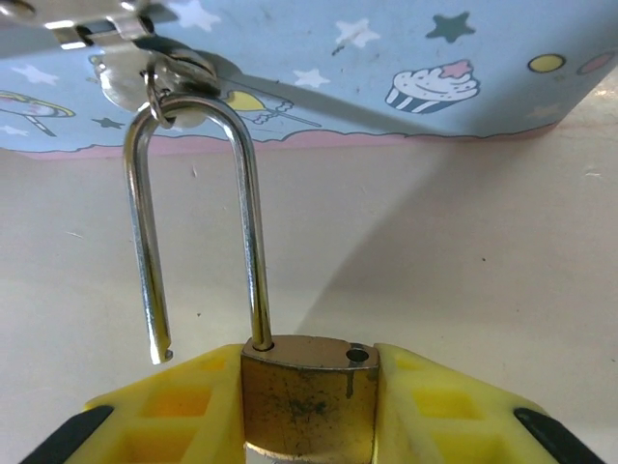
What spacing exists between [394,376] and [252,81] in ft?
0.209

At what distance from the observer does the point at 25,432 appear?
11.5 centimetres

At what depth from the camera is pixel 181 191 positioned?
4.46 inches

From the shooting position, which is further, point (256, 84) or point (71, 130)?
point (71, 130)

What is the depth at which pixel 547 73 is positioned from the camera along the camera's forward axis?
6.7cm

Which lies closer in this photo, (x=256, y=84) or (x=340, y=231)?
(x=256, y=84)

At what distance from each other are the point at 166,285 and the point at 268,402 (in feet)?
0.167

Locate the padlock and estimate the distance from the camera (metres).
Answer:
(307, 406), 0.076 metres

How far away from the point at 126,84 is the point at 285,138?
4.0 cm

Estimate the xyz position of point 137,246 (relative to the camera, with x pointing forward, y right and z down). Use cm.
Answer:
(7.5, -3.4, 0.3)

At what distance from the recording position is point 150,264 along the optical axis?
7.6 cm

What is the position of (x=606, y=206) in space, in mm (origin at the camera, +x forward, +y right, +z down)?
(88, 70, -6)

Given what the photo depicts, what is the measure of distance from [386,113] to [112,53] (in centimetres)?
5.5

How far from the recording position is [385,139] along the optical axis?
9.8cm

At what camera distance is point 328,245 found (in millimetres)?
101

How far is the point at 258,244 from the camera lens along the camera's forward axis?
8.0 centimetres

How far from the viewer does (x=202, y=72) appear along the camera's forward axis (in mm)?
70

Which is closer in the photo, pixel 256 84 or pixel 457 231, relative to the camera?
pixel 256 84
